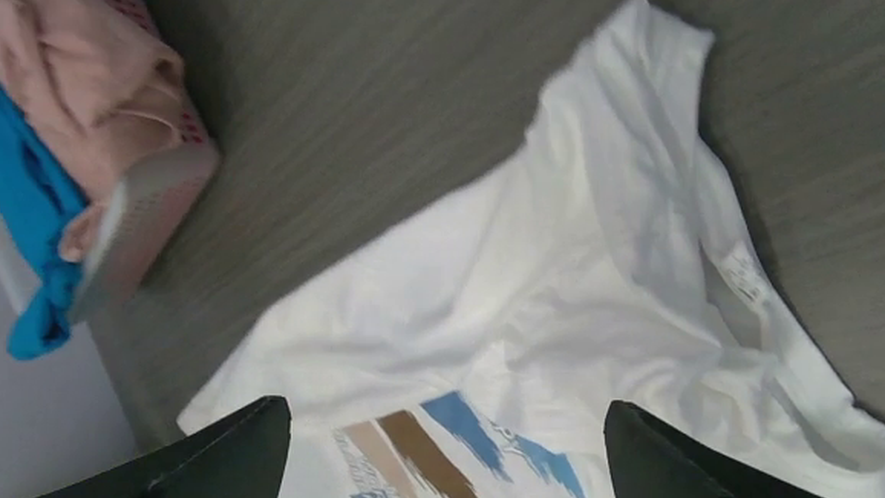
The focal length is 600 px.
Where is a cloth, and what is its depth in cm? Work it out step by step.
Position in the image: (40, 198)
Edges: (18, 109), (59, 344)
Apparent size = √((59 − 18)² + (344 − 109)²) = 239 px
True size ≈ 18.5 cm
Depth = focal length × true size / apparent size = 600 × 18.5 / 239 = 46.4 cm
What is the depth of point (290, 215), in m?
0.457
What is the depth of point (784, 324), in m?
0.256
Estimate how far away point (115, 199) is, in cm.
40.4
